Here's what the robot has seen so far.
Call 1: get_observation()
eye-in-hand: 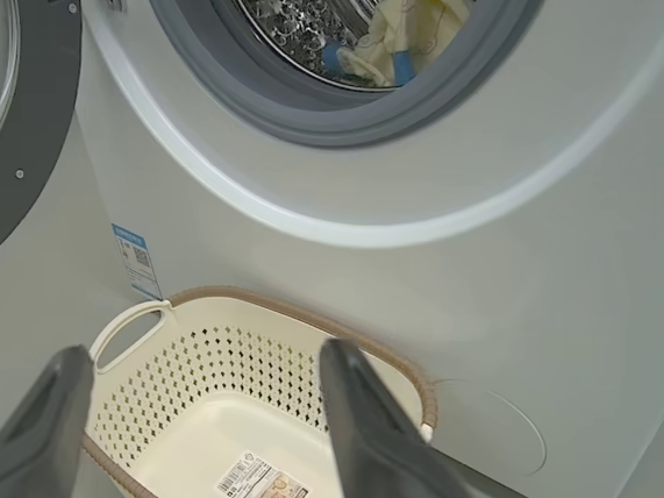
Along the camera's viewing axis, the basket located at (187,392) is 59.9 cm out.
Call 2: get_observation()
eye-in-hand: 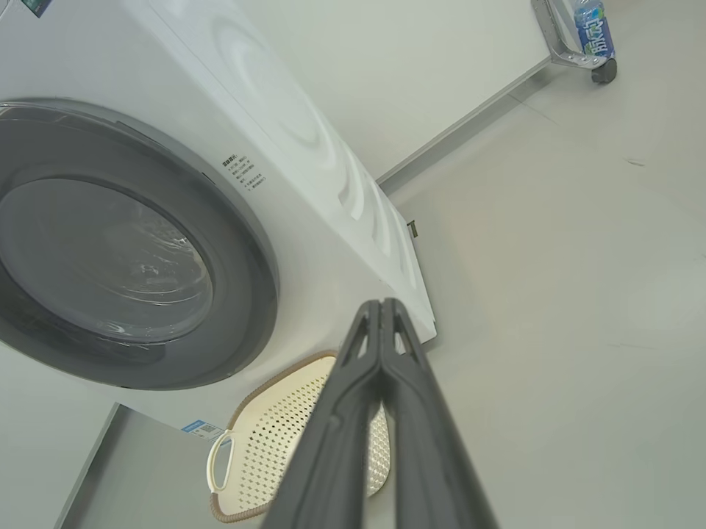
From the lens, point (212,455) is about 62.2 cm away.
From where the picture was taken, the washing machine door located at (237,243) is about 45.9 cm away.
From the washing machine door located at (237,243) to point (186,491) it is 75.0 cm.
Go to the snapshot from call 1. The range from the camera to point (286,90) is 48.2 cm.
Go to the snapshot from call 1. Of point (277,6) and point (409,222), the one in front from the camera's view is point (409,222).
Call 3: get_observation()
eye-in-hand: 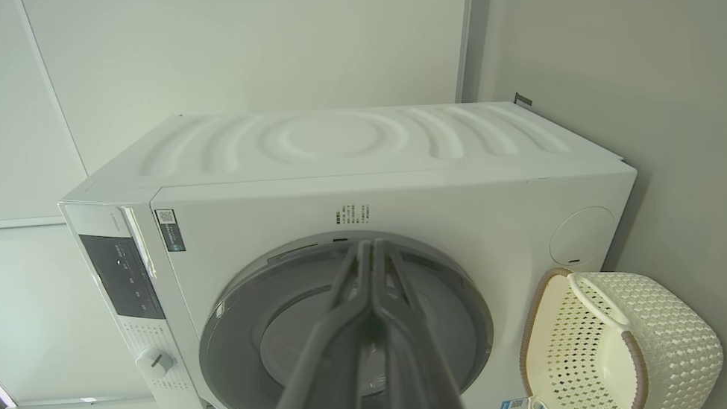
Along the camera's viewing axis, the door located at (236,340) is 57.0 cm out.
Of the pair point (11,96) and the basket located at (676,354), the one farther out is point (11,96).
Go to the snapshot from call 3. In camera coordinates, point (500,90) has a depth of 97.2 cm.
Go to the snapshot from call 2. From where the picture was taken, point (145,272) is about 60.0 cm away.
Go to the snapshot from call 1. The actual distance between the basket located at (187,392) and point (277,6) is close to 39.8 cm.
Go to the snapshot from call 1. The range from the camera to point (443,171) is 40.8 cm.
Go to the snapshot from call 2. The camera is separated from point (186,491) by 88.0 cm.
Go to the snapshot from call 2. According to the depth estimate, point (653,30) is 82.1 cm from the camera.
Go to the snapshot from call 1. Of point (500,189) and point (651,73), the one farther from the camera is point (500,189).
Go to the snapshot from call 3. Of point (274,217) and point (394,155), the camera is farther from point (394,155).
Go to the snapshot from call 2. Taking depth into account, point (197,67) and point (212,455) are 58.3 cm apart.
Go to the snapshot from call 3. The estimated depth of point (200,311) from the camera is 53.7 cm.
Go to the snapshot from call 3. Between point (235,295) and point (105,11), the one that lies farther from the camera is point (105,11).
